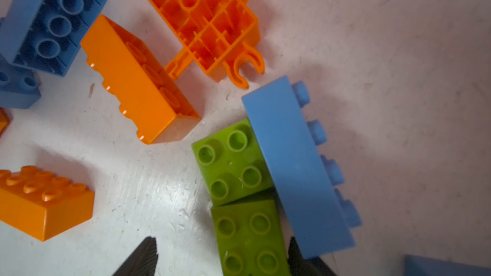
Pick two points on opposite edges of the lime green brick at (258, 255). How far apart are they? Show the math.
Actual span ≈ 3.0 cm
Opposite edges: (221, 263), (285, 250)
Apparent span = √((285 − 221)² + (263 − 250)²) = 65 px
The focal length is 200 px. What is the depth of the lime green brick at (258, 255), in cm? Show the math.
Depth = focal length × actual span / apparent span = 200 × 3.0 / 65 = 9.2 cm
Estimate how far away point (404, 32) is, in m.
0.089
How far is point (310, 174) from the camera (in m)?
0.073
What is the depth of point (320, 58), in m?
0.098
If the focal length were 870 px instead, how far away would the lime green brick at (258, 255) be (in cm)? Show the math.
Depth = focal length × actual span / apparent span = 870 × 3.0 / 65 = 40.2 cm
